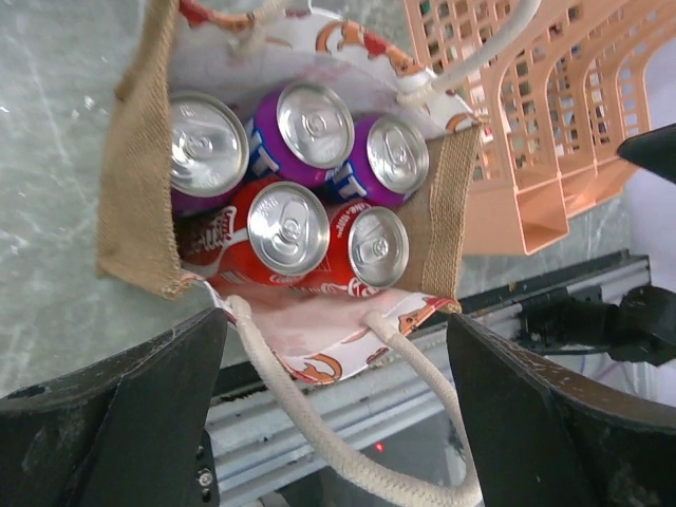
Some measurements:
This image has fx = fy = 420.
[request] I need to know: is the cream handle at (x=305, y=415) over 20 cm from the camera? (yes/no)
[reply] no
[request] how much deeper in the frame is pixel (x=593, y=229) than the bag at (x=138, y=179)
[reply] The extra depth of pixel (x=593, y=229) over the bag at (x=138, y=179) is 45.4 cm.
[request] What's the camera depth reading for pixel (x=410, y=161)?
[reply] Looking through the camera, pixel (x=410, y=161) is about 29.1 cm away.
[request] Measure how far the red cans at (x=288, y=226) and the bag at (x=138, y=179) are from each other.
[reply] The distance from the red cans at (x=288, y=226) to the bag at (x=138, y=179) is 8.0 cm.
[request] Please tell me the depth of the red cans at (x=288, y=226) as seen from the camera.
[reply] The z-distance from the camera to the red cans at (x=288, y=226) is 23.4 cm.
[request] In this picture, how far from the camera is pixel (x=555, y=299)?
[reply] The distance between the lens and pixel (x=555, y=299) is 56.5 cm.
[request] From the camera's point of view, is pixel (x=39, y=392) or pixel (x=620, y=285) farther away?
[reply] Of the pair pixel (x=620, y=285) and pixel (x=39, y=392), the one farther out is pixel (x=620, y=285).
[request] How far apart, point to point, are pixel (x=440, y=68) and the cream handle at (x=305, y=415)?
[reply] The distance from pixel (x=440, y=68) to the cream handle at (x=305, y=415) is 39.0 cm.
